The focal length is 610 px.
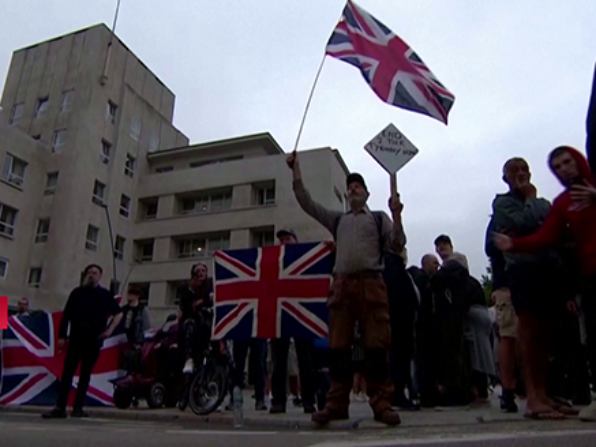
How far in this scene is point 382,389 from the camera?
190 inches

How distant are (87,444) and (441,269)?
4.72 metres

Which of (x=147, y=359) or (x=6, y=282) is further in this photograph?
(x=6, y=282)

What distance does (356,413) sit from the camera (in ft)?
20.5

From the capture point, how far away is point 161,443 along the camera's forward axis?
11.6 feet

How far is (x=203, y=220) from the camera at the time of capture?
3881cm

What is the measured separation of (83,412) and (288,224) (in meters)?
28.6

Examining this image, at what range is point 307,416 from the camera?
618 centimetres

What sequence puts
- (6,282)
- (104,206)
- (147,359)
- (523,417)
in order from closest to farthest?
(523,417) < (147,359) < (6,282) < (104,206)

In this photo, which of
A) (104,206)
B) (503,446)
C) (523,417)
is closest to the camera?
(503,446)

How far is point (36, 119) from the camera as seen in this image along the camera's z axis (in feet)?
124

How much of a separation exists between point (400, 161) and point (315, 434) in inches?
109

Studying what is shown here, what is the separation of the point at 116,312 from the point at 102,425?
2430 mm

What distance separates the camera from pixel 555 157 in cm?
455

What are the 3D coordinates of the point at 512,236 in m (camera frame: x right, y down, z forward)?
(1.72, 0.10, 4.99)

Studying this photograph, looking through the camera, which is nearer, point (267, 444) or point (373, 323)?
point (267, 444)

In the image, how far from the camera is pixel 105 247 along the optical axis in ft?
123

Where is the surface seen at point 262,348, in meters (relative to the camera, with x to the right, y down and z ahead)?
(-0.45, 1.56, 7.67)

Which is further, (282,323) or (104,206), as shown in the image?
(104,206)

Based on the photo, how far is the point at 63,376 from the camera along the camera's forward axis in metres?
7.46

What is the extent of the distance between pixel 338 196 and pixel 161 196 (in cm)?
1236

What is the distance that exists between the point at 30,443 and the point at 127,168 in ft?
128

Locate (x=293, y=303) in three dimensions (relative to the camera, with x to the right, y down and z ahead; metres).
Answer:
(-0.05, 0.86, 6.62)
